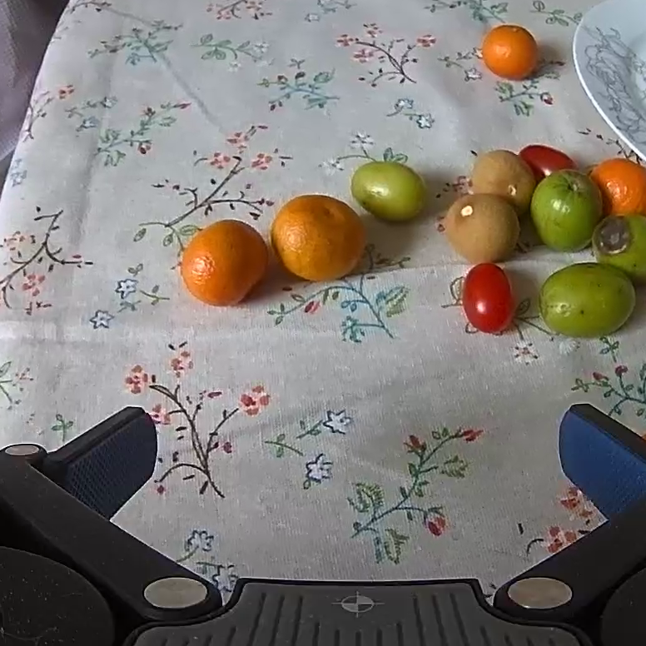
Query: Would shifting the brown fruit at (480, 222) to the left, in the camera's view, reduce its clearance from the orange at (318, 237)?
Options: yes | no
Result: yes
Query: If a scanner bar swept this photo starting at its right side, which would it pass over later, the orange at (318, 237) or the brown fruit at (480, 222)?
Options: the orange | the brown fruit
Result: the orange
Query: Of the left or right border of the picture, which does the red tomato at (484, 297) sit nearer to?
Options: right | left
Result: right
